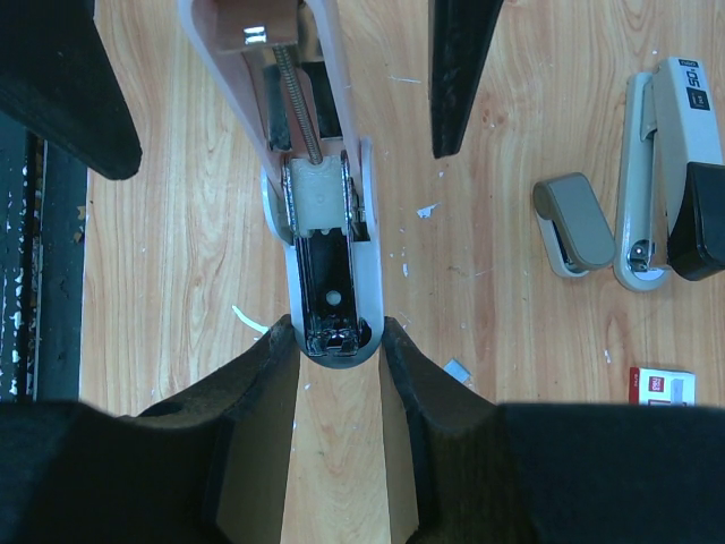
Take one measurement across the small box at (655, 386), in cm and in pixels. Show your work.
True size ≈ 4.1 cm
Edge pixels: (630, 385), (695, 388)
Size in pixels = √((695 - 630)² + (388 - 385)²) = 65 px
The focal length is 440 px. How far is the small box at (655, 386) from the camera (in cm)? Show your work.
Distance = focal length · true size / size in pixels = 440 · 4.1 / 65 = 27.8 cm
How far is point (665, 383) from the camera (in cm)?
29.0
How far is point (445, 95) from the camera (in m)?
0.08
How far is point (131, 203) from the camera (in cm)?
28.9
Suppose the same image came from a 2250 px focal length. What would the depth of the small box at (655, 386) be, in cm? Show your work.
Distance = focal length · true size / size in pixels = 2250 · 4.1 / 65 = 141.9 cm
